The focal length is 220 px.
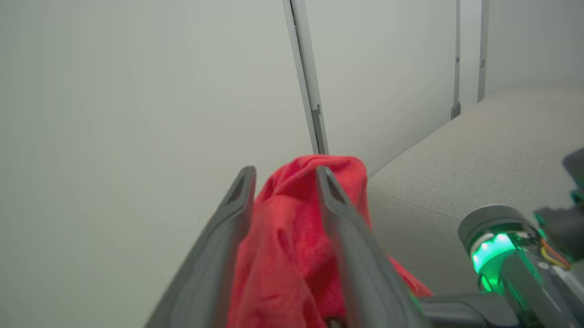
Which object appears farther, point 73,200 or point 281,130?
point 281,130

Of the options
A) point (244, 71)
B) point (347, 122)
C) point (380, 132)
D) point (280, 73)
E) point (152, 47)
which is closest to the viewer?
point (152, 47)

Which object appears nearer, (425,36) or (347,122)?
(347,122)

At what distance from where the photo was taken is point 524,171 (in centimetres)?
41.0

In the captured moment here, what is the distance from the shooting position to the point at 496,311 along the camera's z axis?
88mm

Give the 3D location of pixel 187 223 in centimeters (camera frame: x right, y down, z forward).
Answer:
(-27.7, 17.6, 58.5)

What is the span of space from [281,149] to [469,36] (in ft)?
4.335

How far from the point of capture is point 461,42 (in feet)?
4.122

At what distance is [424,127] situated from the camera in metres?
1.235

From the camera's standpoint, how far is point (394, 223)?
48.4 centimetres

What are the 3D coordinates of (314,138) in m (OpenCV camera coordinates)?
(0.078, -0.065, 0.790)

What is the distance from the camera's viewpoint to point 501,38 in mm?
1106

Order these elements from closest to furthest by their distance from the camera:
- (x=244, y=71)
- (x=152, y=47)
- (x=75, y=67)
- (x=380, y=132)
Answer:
(x=75, y=67)
(x=152, y=47)
(x=244, y=71)
(x=380, y=132)

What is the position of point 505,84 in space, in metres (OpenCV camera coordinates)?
(1.160, -0.398, 1.167)

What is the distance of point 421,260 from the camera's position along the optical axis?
17.53 inches

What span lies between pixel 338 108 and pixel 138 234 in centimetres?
71.8

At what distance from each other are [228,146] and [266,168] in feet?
0.467

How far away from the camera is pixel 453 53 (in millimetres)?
1255

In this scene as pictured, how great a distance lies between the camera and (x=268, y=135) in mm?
678

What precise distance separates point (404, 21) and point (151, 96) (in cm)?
102.0

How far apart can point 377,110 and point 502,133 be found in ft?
1.506

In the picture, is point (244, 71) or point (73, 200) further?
point (244, 71)

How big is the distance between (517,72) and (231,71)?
1441 millimetres
